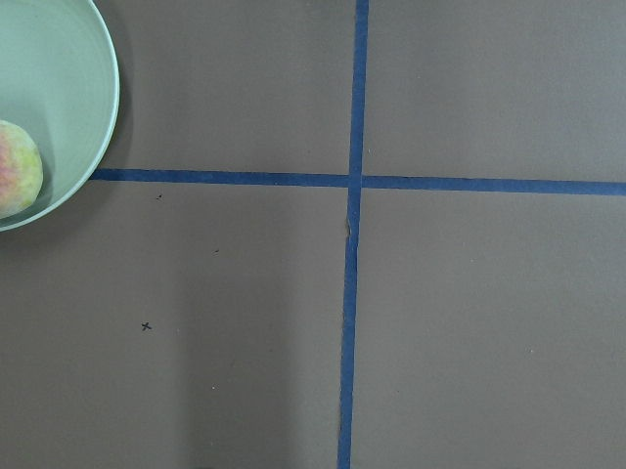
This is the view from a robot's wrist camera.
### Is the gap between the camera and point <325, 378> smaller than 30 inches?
Yes

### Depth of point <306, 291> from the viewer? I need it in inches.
14.4 inches

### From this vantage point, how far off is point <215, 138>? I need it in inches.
14.5 inches

